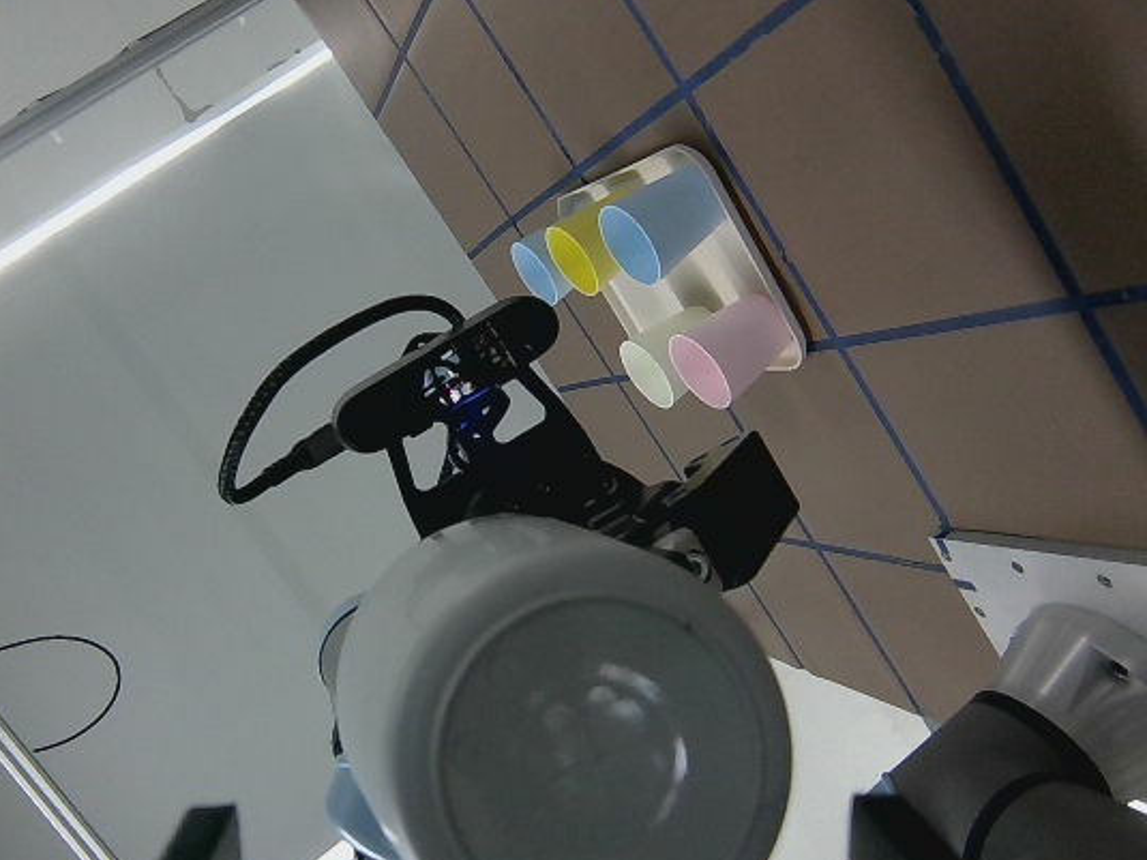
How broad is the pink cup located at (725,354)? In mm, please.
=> 64 mm.
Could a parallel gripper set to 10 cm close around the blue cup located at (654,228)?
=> Yes.
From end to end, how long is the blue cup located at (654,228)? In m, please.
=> 0.101 m.
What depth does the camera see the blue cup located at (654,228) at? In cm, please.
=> 79.6 cm.
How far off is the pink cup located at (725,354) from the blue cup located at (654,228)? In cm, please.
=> 12.3 cm.
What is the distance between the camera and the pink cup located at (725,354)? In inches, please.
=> 32.8 in.
